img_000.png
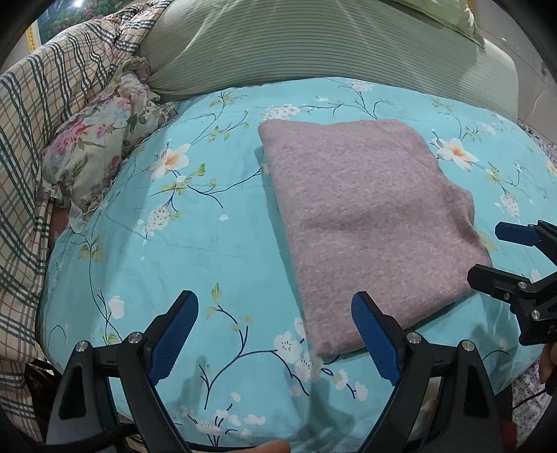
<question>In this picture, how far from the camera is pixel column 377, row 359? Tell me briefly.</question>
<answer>7.4 centimeters or so.</answer>
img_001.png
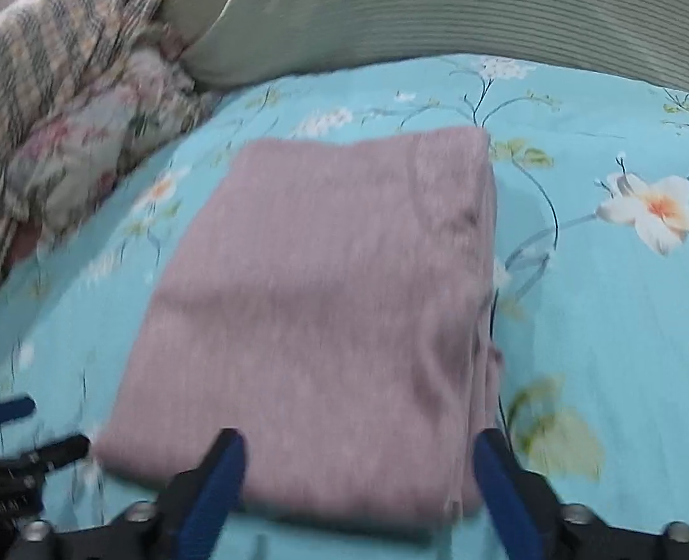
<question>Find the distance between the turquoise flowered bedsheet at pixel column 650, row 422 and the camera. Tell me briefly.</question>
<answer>13.1 centimeters from the camera.</answer>
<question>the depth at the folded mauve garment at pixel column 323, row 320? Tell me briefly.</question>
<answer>It's 19.6 centimeters away.</answer>
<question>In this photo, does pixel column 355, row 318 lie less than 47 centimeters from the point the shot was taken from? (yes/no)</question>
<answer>Yes.</answer>
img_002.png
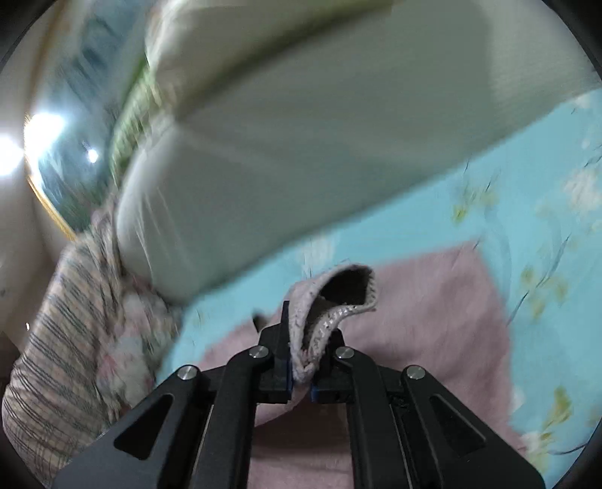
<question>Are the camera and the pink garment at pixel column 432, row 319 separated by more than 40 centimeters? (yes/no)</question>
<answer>No.</answer>
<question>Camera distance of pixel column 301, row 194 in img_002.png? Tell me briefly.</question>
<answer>32.5 centimeters.</answer>
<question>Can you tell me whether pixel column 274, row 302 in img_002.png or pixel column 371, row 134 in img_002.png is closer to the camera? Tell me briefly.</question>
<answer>That's pixel column 371, row 134 in img_002.png.</answer>
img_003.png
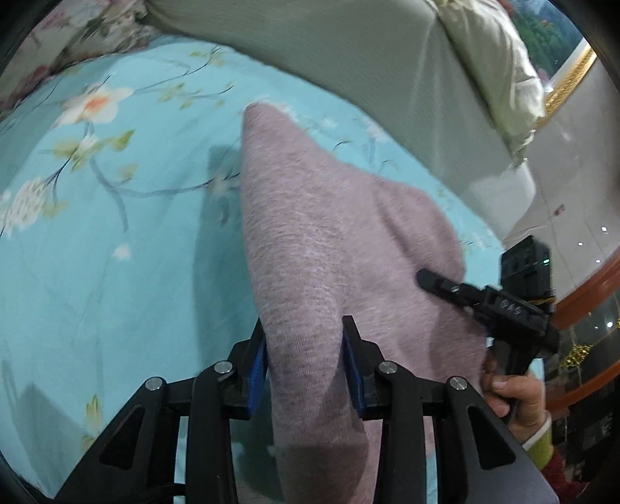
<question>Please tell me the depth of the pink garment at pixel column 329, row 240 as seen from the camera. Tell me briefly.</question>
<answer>It's about 12.3 centimeters away.</answer>
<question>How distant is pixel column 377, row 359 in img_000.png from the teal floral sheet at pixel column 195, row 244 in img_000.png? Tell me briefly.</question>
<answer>Close to 22.3 centimeters.</answer>
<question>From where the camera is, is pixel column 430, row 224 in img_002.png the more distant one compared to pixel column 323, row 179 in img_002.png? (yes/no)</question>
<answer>No.</answer>
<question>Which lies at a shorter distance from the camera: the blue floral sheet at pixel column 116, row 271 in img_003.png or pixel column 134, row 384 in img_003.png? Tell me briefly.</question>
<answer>Pixel column 134, row 384 in img_003.png is in front.</answer>
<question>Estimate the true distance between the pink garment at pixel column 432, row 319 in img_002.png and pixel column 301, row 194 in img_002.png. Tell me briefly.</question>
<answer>roughly 23.6 centimeters</answer>
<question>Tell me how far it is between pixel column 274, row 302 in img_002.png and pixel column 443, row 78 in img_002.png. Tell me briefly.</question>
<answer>It comes to 38.9 centimeters.</answer>
